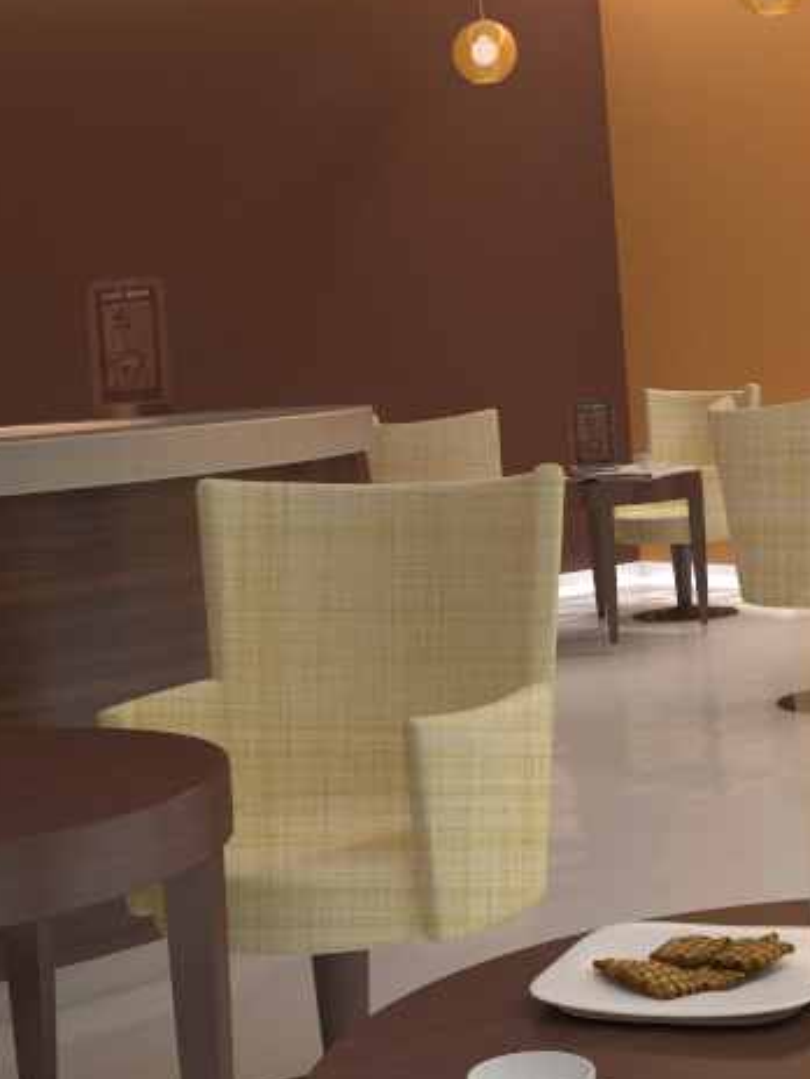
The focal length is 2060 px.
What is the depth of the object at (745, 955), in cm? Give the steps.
Endpoints: (709, 959), (795, 949)
Actual size ~ 6.7 cm
Apparent size = sqrt((795 - 709)**2 + (959 - 949)**2) = 87 px
Depth = focal length * actual size / apparent size = 2060 * 6.7 / 87 = 158.6 cm
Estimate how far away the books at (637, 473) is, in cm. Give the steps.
Endpoints: (572, 476), (699, 468)
Actual size ~ 52.3 cm
Apparent size = sqrt((699 - 572)**2 + (476 - 468)**2) = 127 px
Depth = focal length * actual size / apparent size = 2060 * 52.3 / 127 = 848.3 cm
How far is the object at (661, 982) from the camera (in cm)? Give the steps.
Endpoints: (609, 973), (703, 981)
Actual size ~ 7.2 cm
Apparent size = sqrt((703 - 609)**2 + (981 - 973)**2) = 94 px
Depth = focal length * actual size / apparent size = 2060 * 7.2 / 94 = 157.8 cm
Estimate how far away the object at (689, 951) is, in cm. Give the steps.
Endpoints: (651, 953), (725, 950)
Actual size ~ 6.0 cm
Apparent size = sqrt((725 - 651)**2 + (953 - 950)**2) = 74 px
Depth = focal length * actual size / apparent size = 2060 * 6.0 / 74 = 167.0 cm
